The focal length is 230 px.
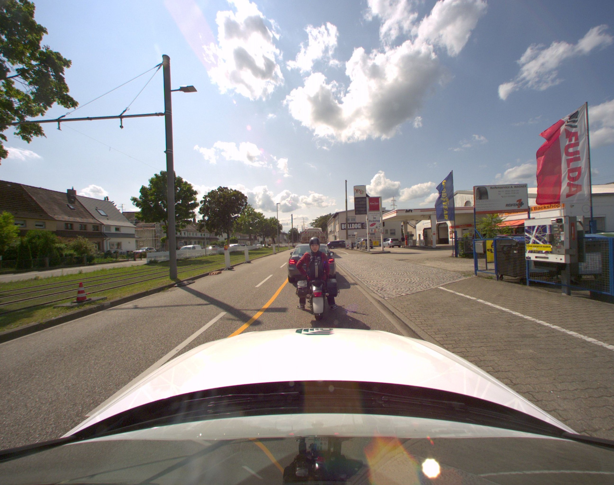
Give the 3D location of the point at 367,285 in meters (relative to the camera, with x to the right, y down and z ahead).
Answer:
(1.91, 1.47, 7.73)

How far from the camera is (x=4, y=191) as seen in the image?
90.3 ft

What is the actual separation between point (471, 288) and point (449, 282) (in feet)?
2.81

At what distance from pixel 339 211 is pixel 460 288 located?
4368cm

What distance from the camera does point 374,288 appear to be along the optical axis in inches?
277

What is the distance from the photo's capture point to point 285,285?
324 inches

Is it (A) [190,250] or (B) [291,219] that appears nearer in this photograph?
(A) [190,250]

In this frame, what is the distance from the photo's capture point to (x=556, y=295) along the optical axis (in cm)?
507

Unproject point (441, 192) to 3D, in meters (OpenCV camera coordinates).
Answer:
(9.58, -3.55, 16.96)

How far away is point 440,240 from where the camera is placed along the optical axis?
1648 inches

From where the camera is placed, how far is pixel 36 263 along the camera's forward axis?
22327 millimetres

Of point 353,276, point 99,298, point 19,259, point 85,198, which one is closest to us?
point 99,298

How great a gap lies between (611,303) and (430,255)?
14450 millimetres

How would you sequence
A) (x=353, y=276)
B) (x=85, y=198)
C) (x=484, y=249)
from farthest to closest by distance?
1. (x=85, y=198)
2. (x=353, y=276)
3. (x=484, y=249)

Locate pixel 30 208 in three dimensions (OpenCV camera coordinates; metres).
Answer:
(-35.02, -4.08, 28.65)

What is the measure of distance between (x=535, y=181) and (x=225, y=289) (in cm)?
1243

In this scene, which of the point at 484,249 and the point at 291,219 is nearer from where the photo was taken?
the point at 484,249

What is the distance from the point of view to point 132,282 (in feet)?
34.4

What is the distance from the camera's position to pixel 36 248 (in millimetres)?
21591

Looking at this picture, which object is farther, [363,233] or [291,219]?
[291,219]

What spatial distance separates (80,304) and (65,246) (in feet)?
85.2

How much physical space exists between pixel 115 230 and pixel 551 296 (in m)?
52.7

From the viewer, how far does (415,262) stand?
13.2 m
